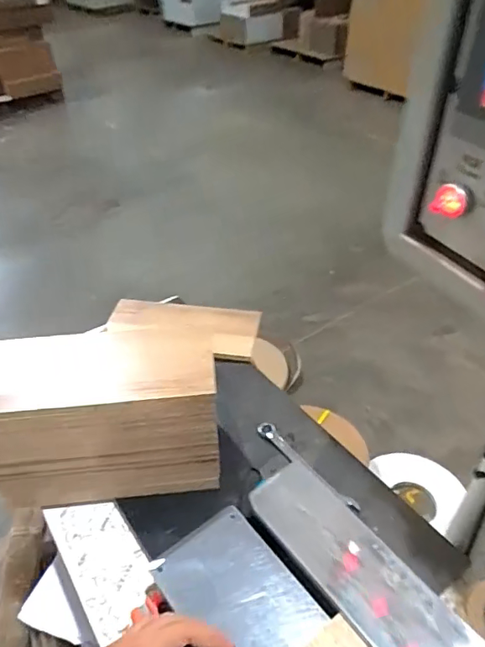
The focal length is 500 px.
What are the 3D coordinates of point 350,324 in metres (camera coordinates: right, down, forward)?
(0.494, 0.006, 2.290)

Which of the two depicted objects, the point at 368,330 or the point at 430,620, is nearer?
the point at 430,620

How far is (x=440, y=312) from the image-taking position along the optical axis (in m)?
2.19

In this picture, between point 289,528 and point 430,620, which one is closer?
point 430,620

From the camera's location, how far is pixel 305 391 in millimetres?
2017

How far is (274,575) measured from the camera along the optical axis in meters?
0.56

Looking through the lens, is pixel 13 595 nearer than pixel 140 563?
No

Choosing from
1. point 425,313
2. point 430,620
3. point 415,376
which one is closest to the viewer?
point 430,620

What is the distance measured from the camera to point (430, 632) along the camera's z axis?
0.49m

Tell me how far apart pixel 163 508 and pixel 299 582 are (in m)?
0.25

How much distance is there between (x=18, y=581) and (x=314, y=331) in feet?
4.98

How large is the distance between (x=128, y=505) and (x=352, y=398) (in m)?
1.39

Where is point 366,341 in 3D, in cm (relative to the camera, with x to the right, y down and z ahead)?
(54.1, 7.9, 218.7)

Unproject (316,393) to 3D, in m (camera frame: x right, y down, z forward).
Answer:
(0.298, 0.281, 2.009)

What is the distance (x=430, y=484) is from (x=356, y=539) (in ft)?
3.94

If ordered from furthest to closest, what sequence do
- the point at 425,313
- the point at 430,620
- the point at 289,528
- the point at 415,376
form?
the point at 425,313 > the point at 415,376 > the point at 289,528 > the point at 430,620

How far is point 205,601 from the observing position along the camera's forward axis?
54.6 centimetres

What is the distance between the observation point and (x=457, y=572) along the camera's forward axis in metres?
0.64

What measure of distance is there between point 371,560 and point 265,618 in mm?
129

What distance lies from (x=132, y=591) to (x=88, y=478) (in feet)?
0.50

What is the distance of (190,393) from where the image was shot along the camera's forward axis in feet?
1.96

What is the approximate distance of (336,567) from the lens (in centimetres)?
55.0

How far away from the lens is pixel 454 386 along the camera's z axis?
1905 mm
